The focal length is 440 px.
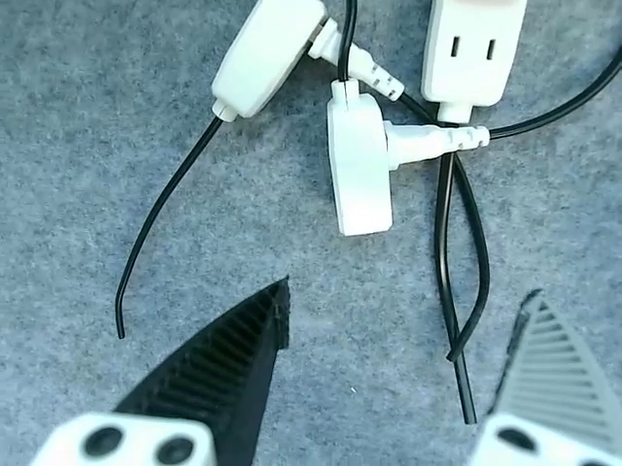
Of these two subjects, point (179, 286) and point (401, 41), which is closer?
point (401, 41)

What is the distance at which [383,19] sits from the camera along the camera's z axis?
17.8cm

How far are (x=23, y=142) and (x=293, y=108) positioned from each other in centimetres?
13.3

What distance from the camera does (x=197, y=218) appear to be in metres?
0.213

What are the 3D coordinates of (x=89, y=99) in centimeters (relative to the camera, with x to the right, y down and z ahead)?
(-10.1, -6.2, 20.3)

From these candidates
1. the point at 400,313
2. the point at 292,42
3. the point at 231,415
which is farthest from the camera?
the point at 400,313

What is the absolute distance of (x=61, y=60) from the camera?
199mm

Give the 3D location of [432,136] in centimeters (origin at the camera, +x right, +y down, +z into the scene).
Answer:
(4.6, -3.7, 16.5)

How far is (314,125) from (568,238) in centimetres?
12.2

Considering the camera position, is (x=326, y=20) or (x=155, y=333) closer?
(x=326, y=20)

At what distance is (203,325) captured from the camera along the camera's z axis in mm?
231

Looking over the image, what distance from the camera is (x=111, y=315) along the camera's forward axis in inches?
9.35

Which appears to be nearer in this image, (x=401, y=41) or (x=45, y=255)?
(x=401, y=41)

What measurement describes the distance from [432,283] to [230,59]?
13.2 cm

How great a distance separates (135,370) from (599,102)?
259mm

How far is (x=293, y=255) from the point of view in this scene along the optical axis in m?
0.213

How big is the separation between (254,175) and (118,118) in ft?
0.223

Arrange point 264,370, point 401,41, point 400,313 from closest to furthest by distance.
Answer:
point 264,370 < point 401,41 < point 400,313

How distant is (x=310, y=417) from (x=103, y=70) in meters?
0.201

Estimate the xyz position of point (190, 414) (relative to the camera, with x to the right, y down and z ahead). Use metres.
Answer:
(-0.022, 0.034, 0.084)

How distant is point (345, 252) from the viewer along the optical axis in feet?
0.685

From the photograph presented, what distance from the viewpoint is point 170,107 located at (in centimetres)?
19.8

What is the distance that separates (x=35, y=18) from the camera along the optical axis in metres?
0.195
